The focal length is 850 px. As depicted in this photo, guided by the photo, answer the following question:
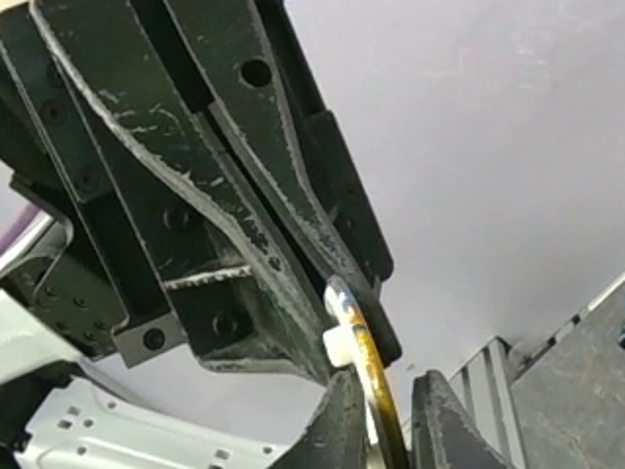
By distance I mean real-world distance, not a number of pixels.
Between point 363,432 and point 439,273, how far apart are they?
66.6 centimetres

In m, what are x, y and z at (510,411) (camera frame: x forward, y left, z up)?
(0.683, -0.166, -0.147)

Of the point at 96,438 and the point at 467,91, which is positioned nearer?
the point at 96,438

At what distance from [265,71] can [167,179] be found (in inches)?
1.51

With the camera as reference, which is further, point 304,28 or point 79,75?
point 304,28

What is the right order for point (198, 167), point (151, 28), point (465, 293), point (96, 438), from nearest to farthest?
1. point (198, 167)
2. point (151, 28)
3. point (96, 438)
4. point (465, 293)

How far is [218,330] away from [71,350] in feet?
0.729

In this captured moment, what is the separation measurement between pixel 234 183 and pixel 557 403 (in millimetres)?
508

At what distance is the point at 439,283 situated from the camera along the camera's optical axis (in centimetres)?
77.7

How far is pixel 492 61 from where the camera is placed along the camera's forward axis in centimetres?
69.4

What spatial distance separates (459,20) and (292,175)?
53.9 cm

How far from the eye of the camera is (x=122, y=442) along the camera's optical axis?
0.525 m

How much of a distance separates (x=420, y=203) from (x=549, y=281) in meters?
0.143

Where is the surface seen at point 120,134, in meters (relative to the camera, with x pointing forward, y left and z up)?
(0.200, 0.043, 0.022)

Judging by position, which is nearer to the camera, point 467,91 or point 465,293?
point 467,91

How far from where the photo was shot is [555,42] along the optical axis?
0.682 m

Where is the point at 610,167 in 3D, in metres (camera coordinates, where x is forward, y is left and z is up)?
(0.716, -0.260, 0.058)

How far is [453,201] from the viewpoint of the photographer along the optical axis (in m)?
0.743

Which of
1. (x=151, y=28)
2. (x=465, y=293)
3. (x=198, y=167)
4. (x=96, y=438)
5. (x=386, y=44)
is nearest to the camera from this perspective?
(x=198, y=167)

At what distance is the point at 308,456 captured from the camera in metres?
0.102

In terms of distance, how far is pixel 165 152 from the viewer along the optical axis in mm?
195

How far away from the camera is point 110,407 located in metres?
0.546

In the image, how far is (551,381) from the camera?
25.91 inches
